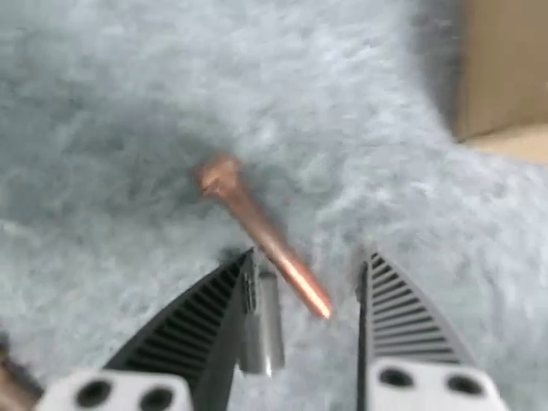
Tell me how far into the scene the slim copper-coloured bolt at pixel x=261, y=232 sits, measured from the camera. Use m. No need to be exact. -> approximately 0.15 metres
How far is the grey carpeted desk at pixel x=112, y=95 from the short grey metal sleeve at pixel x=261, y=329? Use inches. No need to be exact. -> approximately 4 inches
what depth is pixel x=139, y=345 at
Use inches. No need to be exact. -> approximately 3 inches
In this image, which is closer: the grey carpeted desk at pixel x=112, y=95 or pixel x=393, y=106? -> the grey carpeted desk at pixel x=112, y=95
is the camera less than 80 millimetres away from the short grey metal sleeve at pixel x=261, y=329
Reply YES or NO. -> NO
